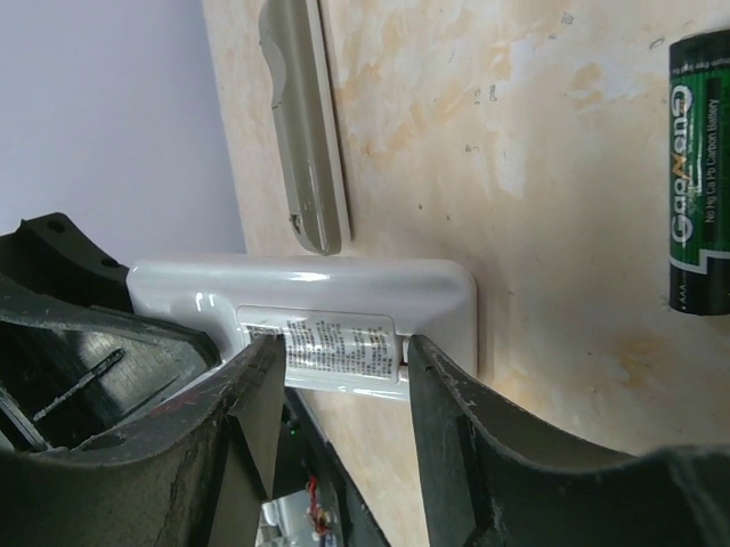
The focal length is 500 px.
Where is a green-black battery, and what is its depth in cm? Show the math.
Location: (710, 111)
Opposite edges: (710, 33), (710, 315)
Size in the image = 315 − 33 = 282 px
True size ≈ 4.2 cm
Depth = focal length × true size ÷ size in the image = 500 × 4.2 ÷ 282 = 7.4 cm
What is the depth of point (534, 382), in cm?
13.7
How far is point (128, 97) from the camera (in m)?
0.597
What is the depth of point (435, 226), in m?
0.171
